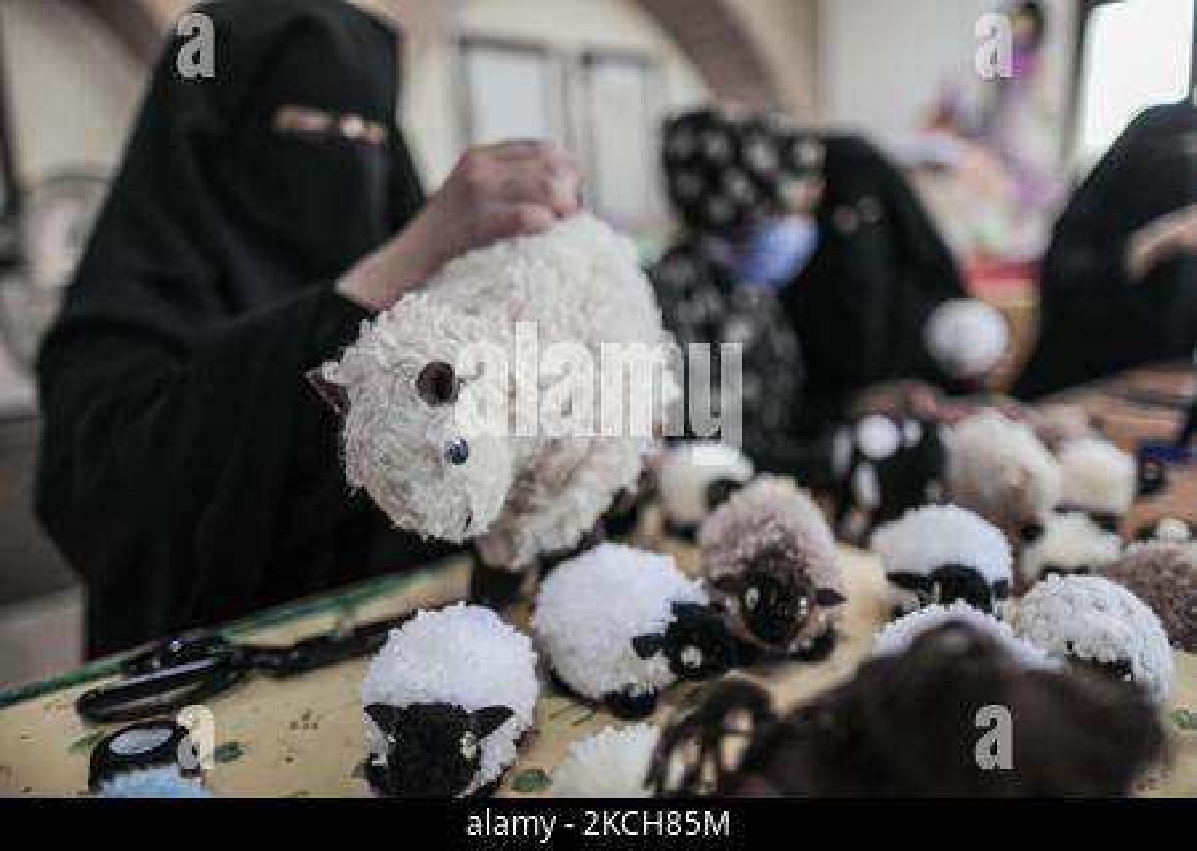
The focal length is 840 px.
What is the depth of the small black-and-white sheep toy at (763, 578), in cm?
39.5
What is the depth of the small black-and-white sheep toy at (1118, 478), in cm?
50.0
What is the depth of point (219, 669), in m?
0.398
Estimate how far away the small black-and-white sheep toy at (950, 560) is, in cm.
37.7
